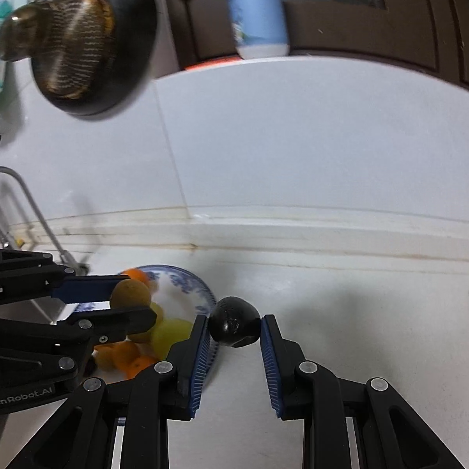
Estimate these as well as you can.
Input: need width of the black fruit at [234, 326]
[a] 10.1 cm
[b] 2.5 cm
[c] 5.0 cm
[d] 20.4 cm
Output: [b] 2.5 cm
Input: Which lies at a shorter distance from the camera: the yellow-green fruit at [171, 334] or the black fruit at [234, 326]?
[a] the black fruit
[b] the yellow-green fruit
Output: [a] the black fruit
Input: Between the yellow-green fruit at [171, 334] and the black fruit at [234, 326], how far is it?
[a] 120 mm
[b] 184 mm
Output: [a] 120 mm
